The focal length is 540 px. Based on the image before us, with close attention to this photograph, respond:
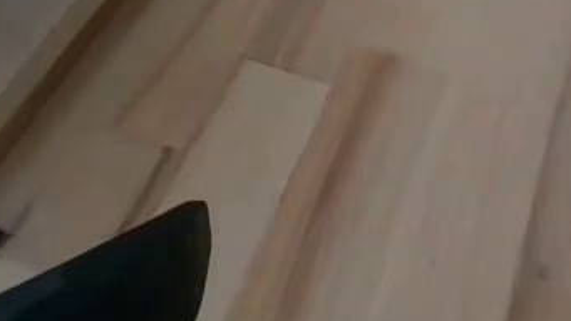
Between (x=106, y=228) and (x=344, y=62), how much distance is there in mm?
119

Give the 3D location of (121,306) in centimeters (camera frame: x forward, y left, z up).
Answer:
(7.7, 2.2, -2.0)

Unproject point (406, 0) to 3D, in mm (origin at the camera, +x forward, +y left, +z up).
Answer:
(252, -58, 77)

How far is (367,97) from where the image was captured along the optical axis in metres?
0.231

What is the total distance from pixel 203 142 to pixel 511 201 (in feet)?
0.417

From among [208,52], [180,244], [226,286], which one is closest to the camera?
[180,244]

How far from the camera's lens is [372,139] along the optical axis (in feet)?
0.729

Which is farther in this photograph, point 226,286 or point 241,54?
point 241,54

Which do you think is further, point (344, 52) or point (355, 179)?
point (344, 52)

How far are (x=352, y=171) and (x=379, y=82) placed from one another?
44mm

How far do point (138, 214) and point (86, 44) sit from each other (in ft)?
0.299

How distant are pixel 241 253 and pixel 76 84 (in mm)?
110

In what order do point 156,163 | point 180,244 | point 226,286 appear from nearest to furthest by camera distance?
point 180,244 < point 226,286 < point 156,163

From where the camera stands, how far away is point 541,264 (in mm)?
192

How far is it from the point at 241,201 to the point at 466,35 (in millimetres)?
126

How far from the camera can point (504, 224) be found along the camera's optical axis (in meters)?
0.200

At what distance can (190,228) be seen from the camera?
98 mm

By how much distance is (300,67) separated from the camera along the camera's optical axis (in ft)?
0.793

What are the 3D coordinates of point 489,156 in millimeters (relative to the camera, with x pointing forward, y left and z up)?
(213, -84, 2)

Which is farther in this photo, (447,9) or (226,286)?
(447,9)

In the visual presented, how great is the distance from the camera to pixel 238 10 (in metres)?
0.260

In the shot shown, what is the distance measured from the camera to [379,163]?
21.7cm

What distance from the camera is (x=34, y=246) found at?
0.720 feet
